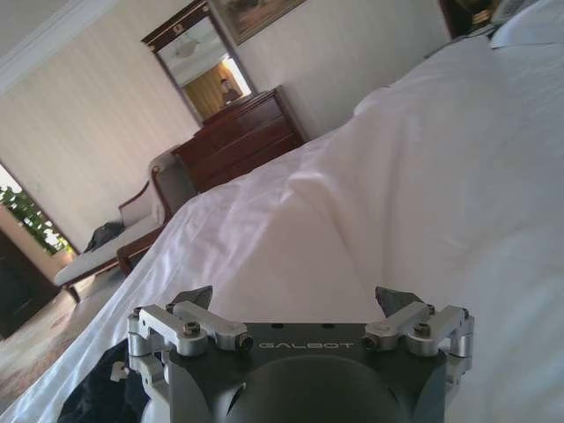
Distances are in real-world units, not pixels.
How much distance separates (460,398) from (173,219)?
1.569 metres

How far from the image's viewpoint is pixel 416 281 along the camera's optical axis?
0.338m

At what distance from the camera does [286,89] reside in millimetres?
3381

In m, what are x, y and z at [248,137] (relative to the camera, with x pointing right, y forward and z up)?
(-0.273, 3.138, 0.704)

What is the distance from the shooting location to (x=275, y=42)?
3.221m

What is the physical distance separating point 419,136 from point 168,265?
84.9 centimetres

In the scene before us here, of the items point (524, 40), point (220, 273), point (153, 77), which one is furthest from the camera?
point (153, 77)

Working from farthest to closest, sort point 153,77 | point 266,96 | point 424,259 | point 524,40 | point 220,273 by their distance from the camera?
point 153,77 → point 266,96 → point 524,40 → point 220,273 → point 424,259

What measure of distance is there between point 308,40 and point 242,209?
102.22 inches

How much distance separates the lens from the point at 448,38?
119.18 inches

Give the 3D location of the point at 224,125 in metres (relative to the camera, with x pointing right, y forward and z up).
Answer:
(-0.486, 3.115, 0.803)

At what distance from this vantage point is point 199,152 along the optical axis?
3241 millimetres

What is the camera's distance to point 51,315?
12.863ft

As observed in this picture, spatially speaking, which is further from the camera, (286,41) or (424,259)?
(286,41)

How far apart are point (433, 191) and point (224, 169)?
2.980 m

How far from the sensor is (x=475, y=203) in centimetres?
37.7

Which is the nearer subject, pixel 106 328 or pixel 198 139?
pixel 106 328

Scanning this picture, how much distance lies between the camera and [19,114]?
3.723 metres

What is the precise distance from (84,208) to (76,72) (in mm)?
1546

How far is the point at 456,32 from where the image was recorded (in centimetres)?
289.6

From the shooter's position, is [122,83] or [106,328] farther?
[122,83]

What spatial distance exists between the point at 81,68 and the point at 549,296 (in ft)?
13.739

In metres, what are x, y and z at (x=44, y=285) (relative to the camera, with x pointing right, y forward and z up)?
(-3.205, 4.690, -0.983)
